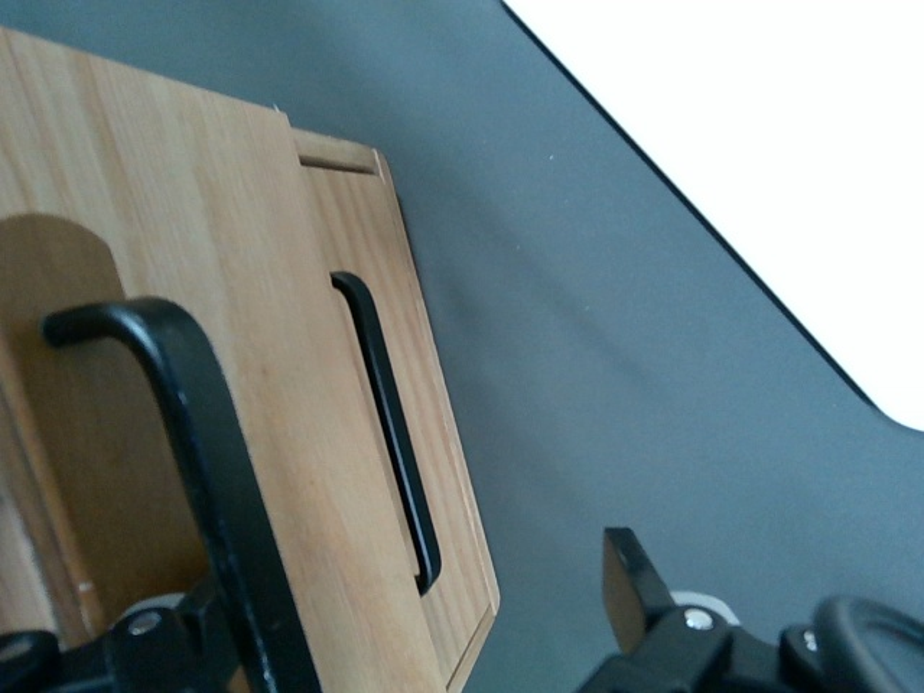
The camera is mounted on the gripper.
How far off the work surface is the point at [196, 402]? approx. 0.275 m
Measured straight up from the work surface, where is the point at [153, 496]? approx. 0.264 m
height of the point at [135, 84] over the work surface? approx. 0.226 m
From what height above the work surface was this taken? approx. 0.354 m
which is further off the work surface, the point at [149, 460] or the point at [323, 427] the point at [149, 460]
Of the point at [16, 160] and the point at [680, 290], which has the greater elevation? the point at [16, 160]
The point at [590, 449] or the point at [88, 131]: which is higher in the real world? the point at [88, 131]
